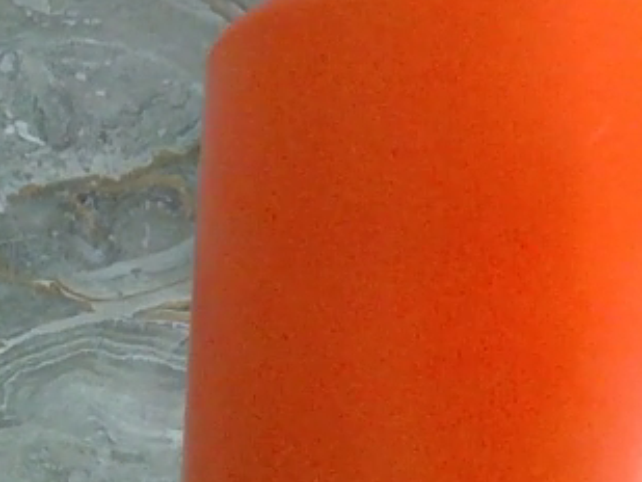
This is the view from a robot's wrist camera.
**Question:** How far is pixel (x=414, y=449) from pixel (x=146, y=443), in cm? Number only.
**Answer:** 16.9

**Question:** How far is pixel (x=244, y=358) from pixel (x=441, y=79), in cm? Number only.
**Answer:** 2.4

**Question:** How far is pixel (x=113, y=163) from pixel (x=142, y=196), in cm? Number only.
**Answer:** 1.2

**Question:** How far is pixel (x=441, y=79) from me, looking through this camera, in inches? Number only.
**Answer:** 2.1

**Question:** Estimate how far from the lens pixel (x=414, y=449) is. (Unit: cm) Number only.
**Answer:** 5.3

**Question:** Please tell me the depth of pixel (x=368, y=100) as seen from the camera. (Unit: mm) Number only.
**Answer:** 56

